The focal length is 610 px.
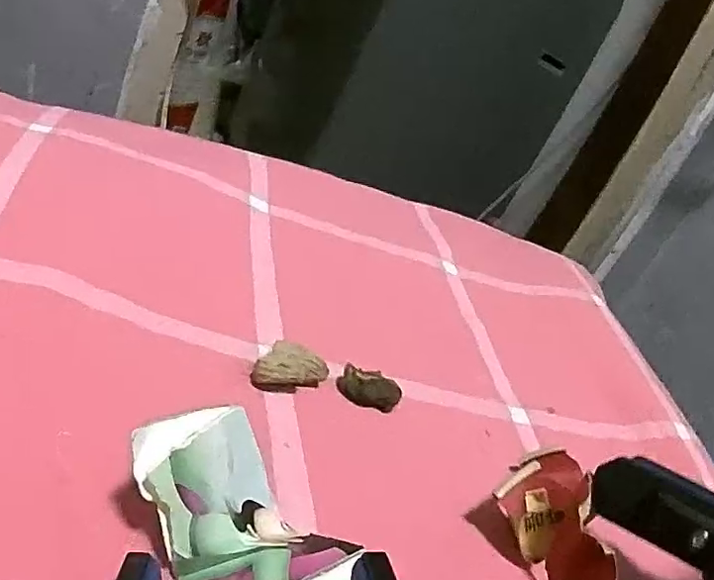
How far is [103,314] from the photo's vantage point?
17.4cm

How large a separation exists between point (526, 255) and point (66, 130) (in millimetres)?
275

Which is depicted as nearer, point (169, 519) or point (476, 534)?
point (169, 519)

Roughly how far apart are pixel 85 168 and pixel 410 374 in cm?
15.4

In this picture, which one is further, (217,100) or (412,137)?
(217,100)

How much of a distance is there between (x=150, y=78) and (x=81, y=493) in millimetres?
573

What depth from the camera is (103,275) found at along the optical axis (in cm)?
18.7

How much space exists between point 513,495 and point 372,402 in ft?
0.195

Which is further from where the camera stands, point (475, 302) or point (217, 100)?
point (217, 100)

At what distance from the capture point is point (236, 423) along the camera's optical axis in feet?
0.436

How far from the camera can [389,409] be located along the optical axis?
0.676ft

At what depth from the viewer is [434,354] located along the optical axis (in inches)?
9.83

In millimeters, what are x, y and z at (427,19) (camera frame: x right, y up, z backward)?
(138, 481, -998)

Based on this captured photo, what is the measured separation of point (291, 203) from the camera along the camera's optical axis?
29.9cm

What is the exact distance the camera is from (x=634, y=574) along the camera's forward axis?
0.188m

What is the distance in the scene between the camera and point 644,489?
0.151 meters

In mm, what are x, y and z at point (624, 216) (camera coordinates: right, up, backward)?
(432, 134, -914)

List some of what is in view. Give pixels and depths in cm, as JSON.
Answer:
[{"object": "crumpled green-and-white paper", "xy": [218, 531], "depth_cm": 12.2}, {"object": "grey appliance", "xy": [446, 17], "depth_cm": 100.7}]
